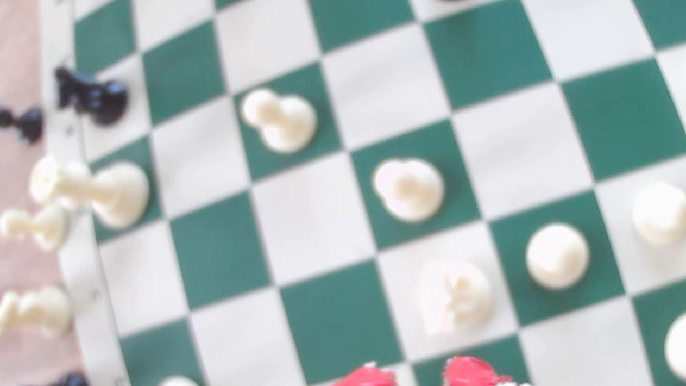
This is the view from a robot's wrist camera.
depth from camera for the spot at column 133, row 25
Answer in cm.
25.6 cm
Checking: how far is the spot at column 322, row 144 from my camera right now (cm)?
22.6 cm
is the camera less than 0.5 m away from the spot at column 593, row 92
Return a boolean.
true
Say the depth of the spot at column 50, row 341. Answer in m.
0.253 m
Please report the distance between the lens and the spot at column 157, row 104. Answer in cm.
24.7 cm
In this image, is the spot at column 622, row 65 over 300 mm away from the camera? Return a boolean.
false
